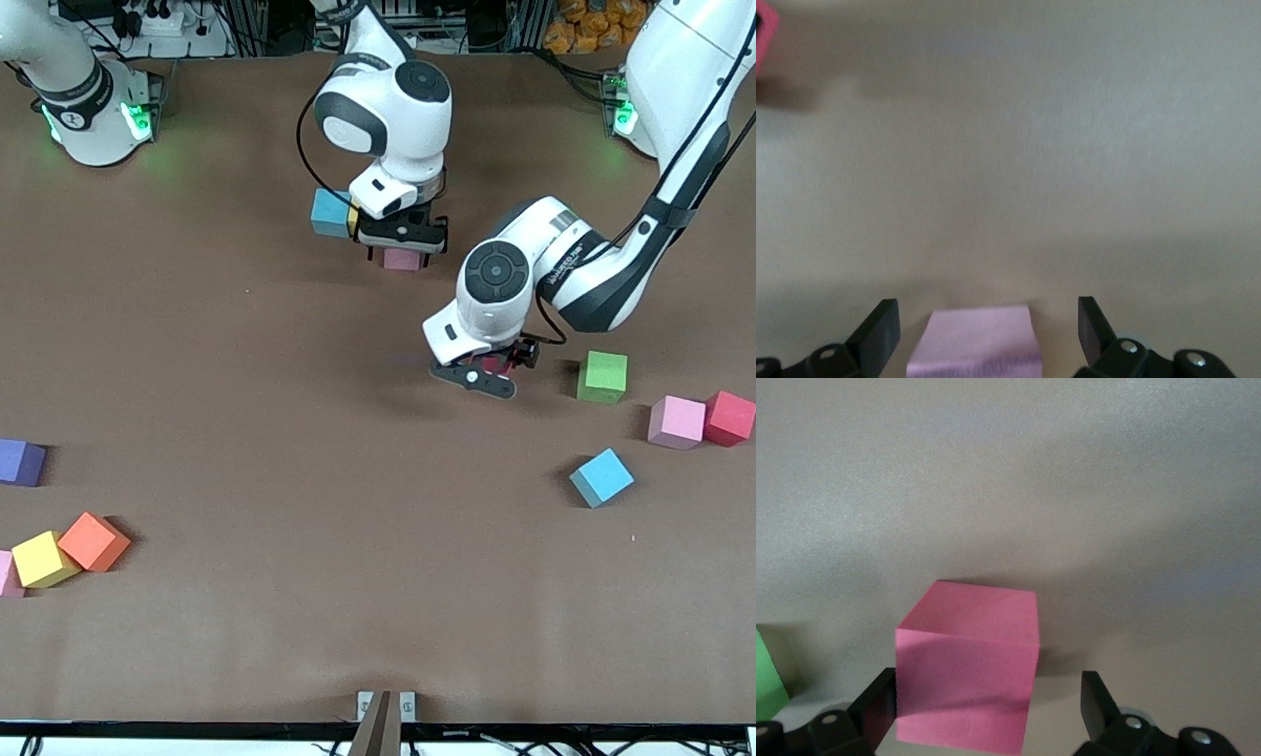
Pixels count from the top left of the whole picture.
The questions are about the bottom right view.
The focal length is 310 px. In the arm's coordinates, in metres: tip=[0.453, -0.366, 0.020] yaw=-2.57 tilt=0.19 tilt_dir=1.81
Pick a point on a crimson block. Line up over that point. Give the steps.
Crimson block: pixel (968, 667)
Going straight down, the gripper lands at: (991, 685)
Gap right in the image: about -0.005 m
Gap up in the image: about 0.031 m
Image right, in the arm's axes = (cos(yaw), sin(yaw)) = (cos(-2.57), sin(-2.57)) = (-0.841, -0.541)
Image up, in the arm's axes = (-sin(yaw), cos(yaw)) = (0.541, -0.841)
Move = gap right * image right + gap up * image up = -0.005 * (-0.841, -0.541) + 0.031 * (0.541, -0.841) = (0.021, -0.023) m
Goal = tip + move = (0.453, -0.366) + (0.021, -0.023) = (0.474, -0.389) m
Length of the move = sqrt(0.021^2 + (-0.023)^2) = 0.031 m
Already lined up (within 0.02 m)? 0.031 >= 0.02, so no
